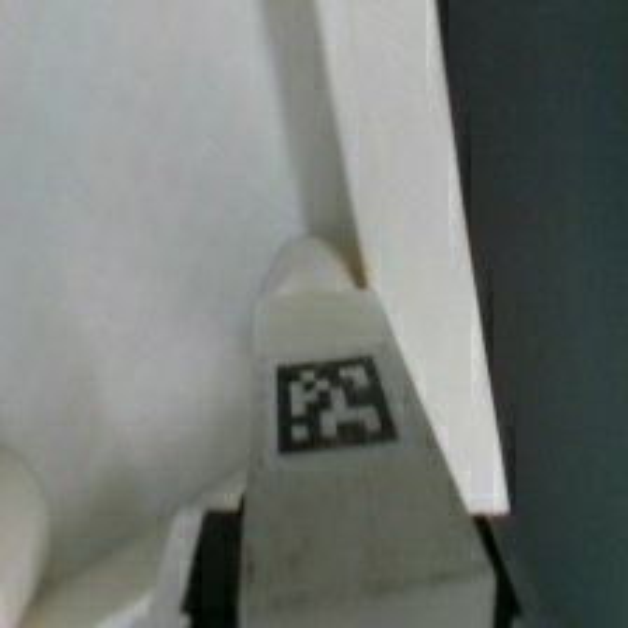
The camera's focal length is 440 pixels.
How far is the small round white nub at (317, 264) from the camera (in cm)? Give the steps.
True span ≈ 2.2 cm
Endpoints: (273, 268), (343, 262)
Span in pixels = √((343 - 273)² + (268 - 262)²) = 70 px
Depth = focal length · true span / span in pixels = 440 · 2.2 / 70 = 13.8 cm
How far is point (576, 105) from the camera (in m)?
0.14
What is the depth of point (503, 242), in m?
0.15
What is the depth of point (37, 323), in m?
0.14
